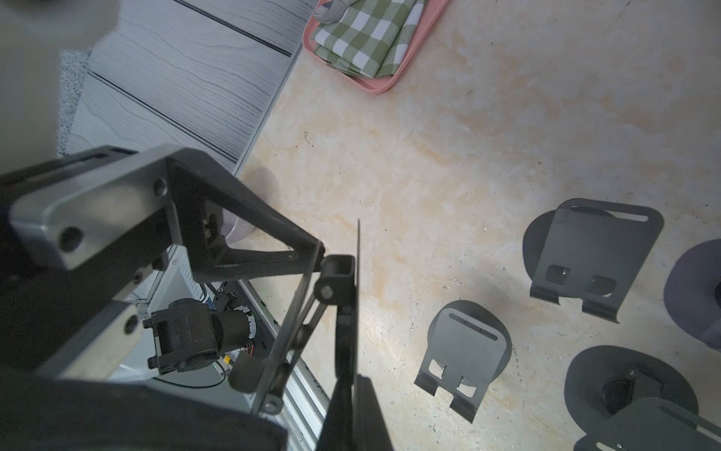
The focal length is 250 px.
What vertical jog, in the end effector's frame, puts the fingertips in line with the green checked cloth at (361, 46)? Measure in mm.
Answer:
Up: 159 mm.
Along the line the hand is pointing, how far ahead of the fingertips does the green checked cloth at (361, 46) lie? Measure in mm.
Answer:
386 mm.
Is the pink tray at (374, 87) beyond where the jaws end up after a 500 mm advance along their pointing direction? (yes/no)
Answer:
No.
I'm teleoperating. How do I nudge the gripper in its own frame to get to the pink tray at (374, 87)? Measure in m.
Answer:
Right: 0.024 m, up: 0.109 m, forward: 0.363 m.
